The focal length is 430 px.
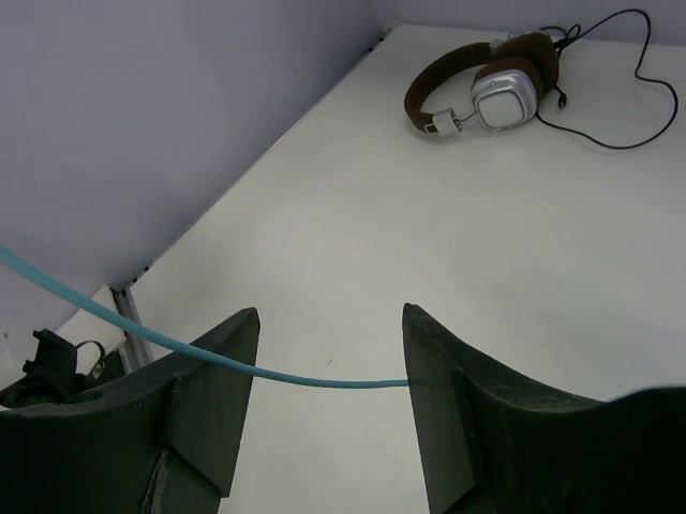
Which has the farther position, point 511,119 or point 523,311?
point 511,119

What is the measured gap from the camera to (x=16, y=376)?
0.45 m

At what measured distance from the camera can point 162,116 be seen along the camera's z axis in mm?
702

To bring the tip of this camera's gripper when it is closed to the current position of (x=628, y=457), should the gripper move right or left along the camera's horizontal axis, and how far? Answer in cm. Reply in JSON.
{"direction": "right", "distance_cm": 3.0}

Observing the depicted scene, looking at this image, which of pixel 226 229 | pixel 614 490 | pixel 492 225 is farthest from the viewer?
pixel 226 229

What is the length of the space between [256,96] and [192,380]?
2.526 ft

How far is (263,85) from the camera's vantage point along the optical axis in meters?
0.77

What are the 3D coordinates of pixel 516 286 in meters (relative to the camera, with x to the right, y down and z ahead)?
(0.157, 0.024, 0.388)

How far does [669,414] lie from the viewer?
32mm

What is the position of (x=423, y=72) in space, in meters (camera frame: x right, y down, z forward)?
(0.112, -0.268, 0.601)

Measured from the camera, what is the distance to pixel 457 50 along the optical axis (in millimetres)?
587

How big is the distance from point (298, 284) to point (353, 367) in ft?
0.48

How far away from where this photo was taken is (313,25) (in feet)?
2.53

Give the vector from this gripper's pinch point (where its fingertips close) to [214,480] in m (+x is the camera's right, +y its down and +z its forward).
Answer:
(-0.025, 0.032, -0.051)

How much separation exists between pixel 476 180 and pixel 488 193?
27 millimetres

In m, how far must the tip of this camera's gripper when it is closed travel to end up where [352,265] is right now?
0.36

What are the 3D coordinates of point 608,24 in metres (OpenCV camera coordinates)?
(0.311, -0.279, 0.494)

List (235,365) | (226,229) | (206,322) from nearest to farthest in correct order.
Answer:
(235,365), (206,322), (226,229)

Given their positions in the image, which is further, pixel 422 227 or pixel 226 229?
pixel 226 229

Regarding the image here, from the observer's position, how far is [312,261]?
1.773 feet

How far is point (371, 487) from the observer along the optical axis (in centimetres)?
35.1

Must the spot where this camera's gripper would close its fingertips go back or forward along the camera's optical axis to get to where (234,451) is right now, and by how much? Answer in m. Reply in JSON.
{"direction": "back", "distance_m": 0.034}

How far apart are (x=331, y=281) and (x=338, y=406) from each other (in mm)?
152

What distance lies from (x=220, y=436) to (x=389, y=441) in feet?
0.97

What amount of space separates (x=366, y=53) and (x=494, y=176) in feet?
1.68

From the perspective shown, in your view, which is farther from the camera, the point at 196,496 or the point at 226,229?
the point at 226,229

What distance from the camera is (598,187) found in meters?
0.40
